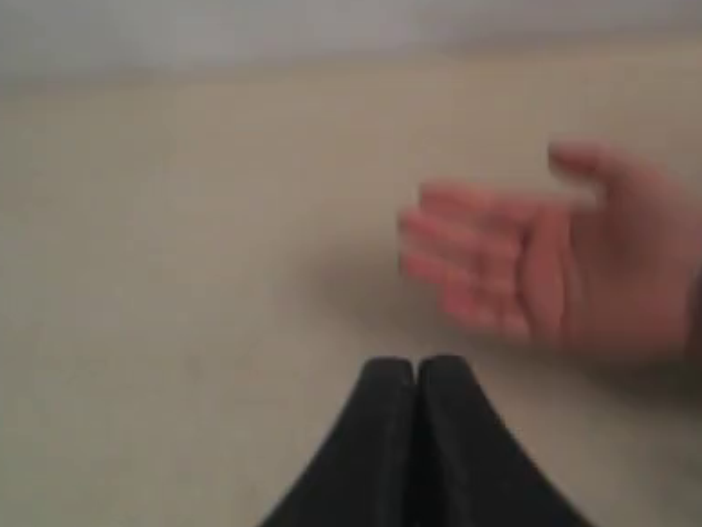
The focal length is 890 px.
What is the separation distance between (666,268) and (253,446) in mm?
296

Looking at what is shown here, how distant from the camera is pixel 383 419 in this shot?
0.100m

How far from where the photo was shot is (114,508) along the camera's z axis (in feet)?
1.943

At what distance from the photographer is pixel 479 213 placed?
1.528 ft

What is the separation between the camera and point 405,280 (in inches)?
24.45

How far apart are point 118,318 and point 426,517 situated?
0.622m

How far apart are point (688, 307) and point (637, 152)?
0.240 m

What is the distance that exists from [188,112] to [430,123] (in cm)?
24.3

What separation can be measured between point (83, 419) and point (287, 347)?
0.152 metres

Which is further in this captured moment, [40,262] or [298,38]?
[40,262]

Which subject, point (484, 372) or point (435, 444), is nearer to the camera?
point (435, 444)

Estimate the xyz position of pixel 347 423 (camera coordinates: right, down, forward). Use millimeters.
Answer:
(0, 17, 99)

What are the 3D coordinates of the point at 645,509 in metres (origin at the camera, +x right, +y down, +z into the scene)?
(0.152, 0.126, 0.468)

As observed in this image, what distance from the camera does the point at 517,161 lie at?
650 mm

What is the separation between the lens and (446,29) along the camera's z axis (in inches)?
23.65

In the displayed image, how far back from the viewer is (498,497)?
0.275 ft

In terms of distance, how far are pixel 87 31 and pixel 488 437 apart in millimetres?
668

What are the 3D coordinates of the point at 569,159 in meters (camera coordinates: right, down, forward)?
(0.113, -0.053, 0.451)

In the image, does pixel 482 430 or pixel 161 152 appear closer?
pixel 482 430

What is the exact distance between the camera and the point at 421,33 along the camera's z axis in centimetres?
61.0

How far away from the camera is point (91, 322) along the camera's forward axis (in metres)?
0.704

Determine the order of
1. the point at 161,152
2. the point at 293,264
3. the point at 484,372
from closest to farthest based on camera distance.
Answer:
the point at 484,372 → the point at 293,264 → the point at 161,152

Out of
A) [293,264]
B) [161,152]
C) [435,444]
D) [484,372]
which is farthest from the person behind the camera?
[161,152]
